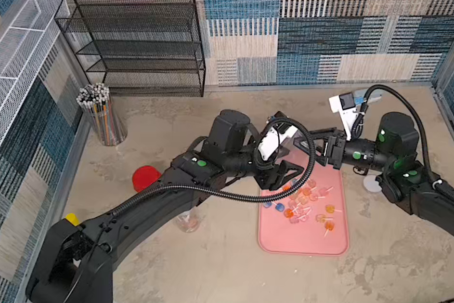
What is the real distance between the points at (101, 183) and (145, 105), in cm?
29.7
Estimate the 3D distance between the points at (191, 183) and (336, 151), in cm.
28.9
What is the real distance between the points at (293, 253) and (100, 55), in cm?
81.1
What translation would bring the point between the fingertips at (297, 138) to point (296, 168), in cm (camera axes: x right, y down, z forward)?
-0.7, 5.9, -3.2
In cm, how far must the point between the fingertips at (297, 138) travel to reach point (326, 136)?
8.0
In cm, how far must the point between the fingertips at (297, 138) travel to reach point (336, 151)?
10.0
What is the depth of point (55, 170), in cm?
106.0
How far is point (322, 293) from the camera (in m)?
0.827
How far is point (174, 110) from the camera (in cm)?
117.9
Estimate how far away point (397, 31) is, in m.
1.117
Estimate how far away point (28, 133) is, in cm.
93.2
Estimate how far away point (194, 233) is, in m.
0.928
